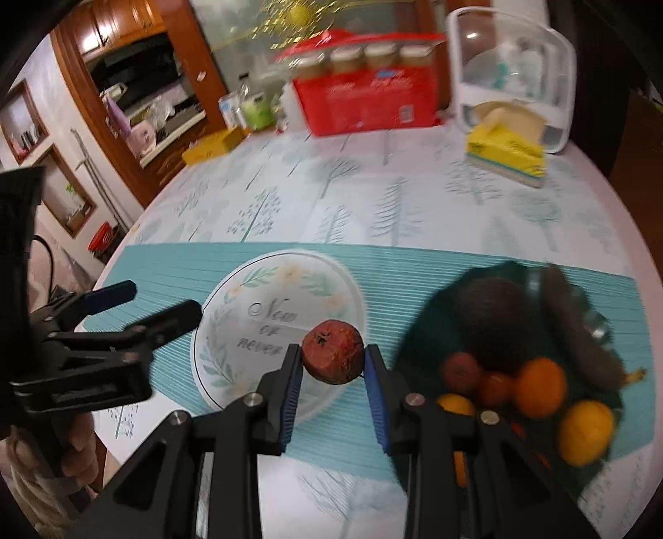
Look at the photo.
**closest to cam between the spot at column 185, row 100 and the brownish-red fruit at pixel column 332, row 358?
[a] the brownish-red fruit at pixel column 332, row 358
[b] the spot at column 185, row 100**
a

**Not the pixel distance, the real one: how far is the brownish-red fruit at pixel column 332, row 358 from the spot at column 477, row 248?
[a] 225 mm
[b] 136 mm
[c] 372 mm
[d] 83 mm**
a

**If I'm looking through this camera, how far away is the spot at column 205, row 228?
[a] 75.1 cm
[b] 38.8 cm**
b

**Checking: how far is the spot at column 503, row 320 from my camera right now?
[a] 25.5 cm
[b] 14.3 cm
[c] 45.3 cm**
b

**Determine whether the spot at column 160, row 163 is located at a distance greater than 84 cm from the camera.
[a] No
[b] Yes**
b

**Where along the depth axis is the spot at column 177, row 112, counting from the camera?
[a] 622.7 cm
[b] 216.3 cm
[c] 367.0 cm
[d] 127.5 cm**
d

